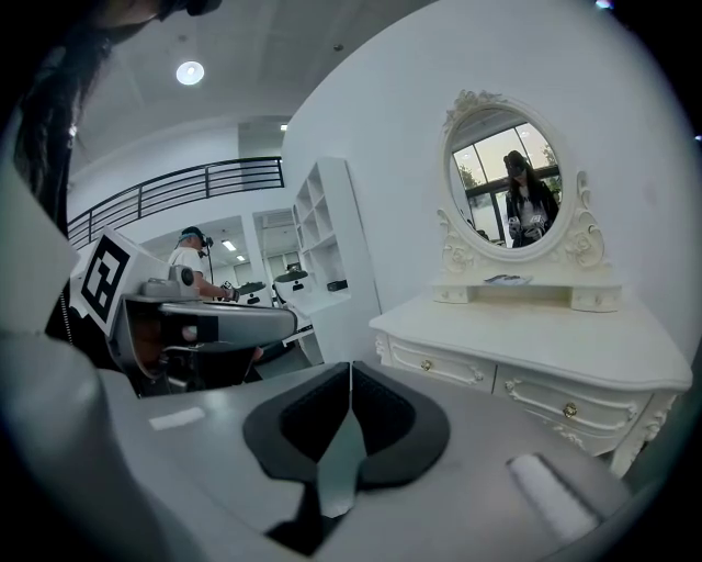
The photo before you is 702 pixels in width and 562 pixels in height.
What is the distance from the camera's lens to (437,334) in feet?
1.50

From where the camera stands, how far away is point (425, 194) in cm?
77.3

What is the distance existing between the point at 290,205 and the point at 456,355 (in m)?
3.54

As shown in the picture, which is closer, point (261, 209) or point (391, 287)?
point (391, 287)

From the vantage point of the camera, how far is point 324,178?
45.23 inches

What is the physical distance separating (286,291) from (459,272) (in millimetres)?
2192

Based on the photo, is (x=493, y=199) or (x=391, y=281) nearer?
(x=493, y=199)

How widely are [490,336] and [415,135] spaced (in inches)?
38.54

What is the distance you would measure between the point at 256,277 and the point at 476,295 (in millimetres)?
3161

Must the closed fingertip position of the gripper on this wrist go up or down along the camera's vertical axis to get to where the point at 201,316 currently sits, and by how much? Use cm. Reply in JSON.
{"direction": "up", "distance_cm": 2.8}

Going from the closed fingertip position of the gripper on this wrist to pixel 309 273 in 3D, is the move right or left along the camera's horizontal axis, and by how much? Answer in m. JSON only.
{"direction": "left", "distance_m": 0.510}

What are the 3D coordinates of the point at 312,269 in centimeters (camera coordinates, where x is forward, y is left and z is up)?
(191.8, 46.2, 12.3)

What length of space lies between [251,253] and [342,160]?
239.8 cm

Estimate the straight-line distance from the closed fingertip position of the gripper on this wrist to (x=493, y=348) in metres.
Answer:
0.41

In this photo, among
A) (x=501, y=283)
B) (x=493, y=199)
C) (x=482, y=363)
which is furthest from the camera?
(x=493, y=199)

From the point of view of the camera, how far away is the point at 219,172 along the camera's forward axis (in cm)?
247.9

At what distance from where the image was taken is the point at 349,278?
1240 mm

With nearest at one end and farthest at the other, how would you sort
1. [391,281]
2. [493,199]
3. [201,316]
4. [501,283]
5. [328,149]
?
1. [201,316]
2. [501,283]
3. [493,199]
4. [391,281]
5. [328,149]

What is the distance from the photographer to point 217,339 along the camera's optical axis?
0.09 meters

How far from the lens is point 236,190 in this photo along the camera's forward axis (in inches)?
105.20

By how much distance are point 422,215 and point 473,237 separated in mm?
321

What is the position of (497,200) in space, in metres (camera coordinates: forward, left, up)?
(0.492, -0.584, 0.317)

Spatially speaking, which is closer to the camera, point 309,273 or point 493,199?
point 493,199

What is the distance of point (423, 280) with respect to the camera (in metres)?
0.94

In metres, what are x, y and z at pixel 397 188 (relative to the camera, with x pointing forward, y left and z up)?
(0.908, -0.282, 0.557)

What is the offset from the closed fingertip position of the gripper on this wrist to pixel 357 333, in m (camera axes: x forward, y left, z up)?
(1.168, -0.054, -0.371)

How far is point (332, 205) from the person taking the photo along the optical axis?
1.18 metres
